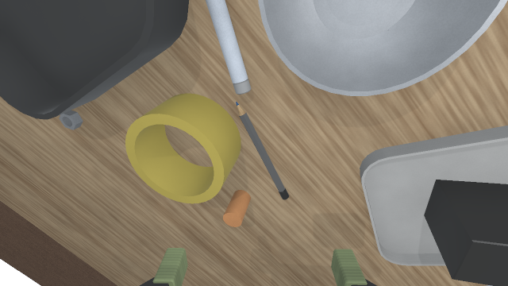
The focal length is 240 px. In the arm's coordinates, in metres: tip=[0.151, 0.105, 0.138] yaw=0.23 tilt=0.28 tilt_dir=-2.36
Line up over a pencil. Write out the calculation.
Pencil: pixel (262, 152)
Spot straight below the gripper: (288, 145)
Gap right in the picture ~ -0.023 m
Gap up in the picture ~ -0.007 m
Picture right, in the arm's axes = (cos(yaw), sin(yaw)) = (cos(0.23), sin(0.23)) = (0.974, 0.228)
Picture up, in the arm's axes = (-sin(yaw), cos(yaw)) = (-0.228, 0.974)
Move = gap right * picture right + gap up * picture up = -0.023 * (0.974, 0.228) + (-0.007) * (-0.228, 0.974) = (-0.021, -0.012) m
New position = tip + move = (0.151, 0.105) + (-0.021, -0.012) = (0.130, 0.093) m
Length of the move = sqrt((-0.021)**2 + (-0.012)**2) = 0.024 m
Lined up before the move (within 0.02 m)? 0.024 >= 0.02, so no
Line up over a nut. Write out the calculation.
Nut: pixel (71, 123)
Spot straight below the gripper: (288, 145)
Gap right in the picture ~ -0.255 m
Gap up in the picture ~ -0.006 m, ignoring height (the point only appears above the landing spot because of the viewpoint)
Picture right, in the arm's axes = (cos(yaw), sin(yaw)) = (cos(0.23), sin(0.23)) = (0.974, 0.228)
Picture up, in the arm's axes = (-sin(yaw), cos(yaw)) = (-0.228, 0.974)
Move = gap right * picture right + gap up * picture up = -0.255 * (0.974, 0.228) + (-0.006) * (-0.228, 0.974) = (-0.247, -0.064) m
New position = tip + move = (0.151, 0.105) + (-0.247, -0.064) = (-0.096, 0.041) m
Length of the move = sqrt((-0.247)**2 + (-0.064)**2) = 0.255 m
Lined up before the move (within 0.02 m)? 0.255 >= 0.02, so no
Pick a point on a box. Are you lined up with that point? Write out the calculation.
Box: pixel (471, 229)
Spot straight below the gripper: (288, 145)
Gap right in the picture ~ 0.129 m
Gap up in the picture ~ -0.013 m
Picture right, in the arm's axes = (cos(yaw), sin(yaw)) = (cos(0.23), sin(0.23)) = (0.974, 0.228)
Picture up, in the arm's axes = (-sin(yaw), cos(yaw)) = (-0.228, 0.974)
Move = gap right * picture right + gap up * picture up = 0.129 * (0.974, 0.228) + (-0.013) * (-0.228, 0.974) = (0.129, 0.017) m
New position = tip + move = (0.151, 0.105) + (0.129, 0.017) = (0.280, 0.122) m
Length of the move = sqrt(0.129**2 + 0.017**2) = 0.130 m
Lined up (within 0.02 m)? 0.130 >= 0.02, so no
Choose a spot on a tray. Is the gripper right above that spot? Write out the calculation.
Tray: pixel (414, 184)
Spot straight below the gripper: (288, 145)
Gap right in the picture ~ 0.113 m
Gap up in the picture ~ -0.022 m
Picture right, in the arm's axes = (cos(yaw), sin(yaw)) = (cos(0.23), sin(0.23)) = (0.974, 0.228)
Picture up, in the arm's axes = (-sin(yaw), cos(yaw)) = (-0.228, 0.974)
Move = gap right * picture right + gap up * picture up = 0.113 * (0.974, 0.228) + (-0.022) * (-0.228, 0.974) = (0.115, 0.004) m
New position = tip + move = (0.151, 0.105) + (0.115, 0.004) = (0.266, 0.109) m
Length of the move = sqrt(0.115**2 + 0.004**2) = 0.115 m
Lined up (within 0.02 m)? 0.115 >= 0.02, so no
